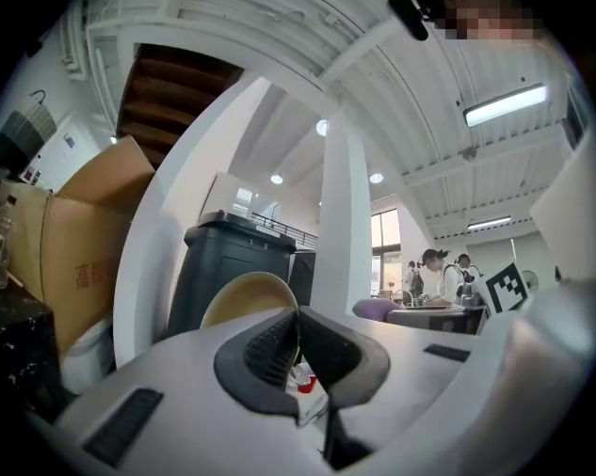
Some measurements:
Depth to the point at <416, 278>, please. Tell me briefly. Estimated at 3.54 m.
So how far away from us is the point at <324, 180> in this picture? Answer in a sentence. I'd say 0.95 m.
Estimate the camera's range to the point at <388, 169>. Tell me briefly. 1.65 m.
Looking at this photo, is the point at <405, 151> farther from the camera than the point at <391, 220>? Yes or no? no
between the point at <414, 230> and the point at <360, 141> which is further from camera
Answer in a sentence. The point at <414, 230> lies farther out.
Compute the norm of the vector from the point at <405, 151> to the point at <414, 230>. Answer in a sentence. I'd say 3.75 m.
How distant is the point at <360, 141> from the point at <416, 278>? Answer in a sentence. The distance is about 4.51 m.
